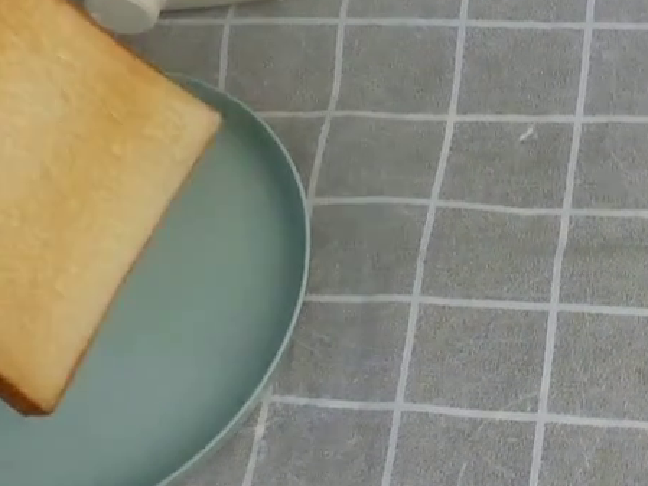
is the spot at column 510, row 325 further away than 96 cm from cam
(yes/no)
no
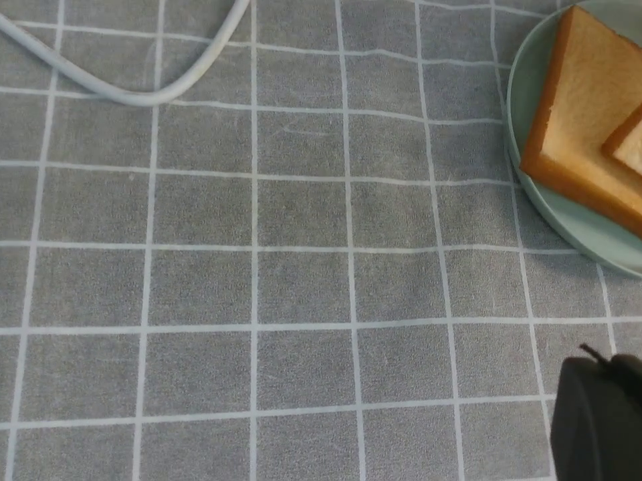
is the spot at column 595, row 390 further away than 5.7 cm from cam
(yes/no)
yes
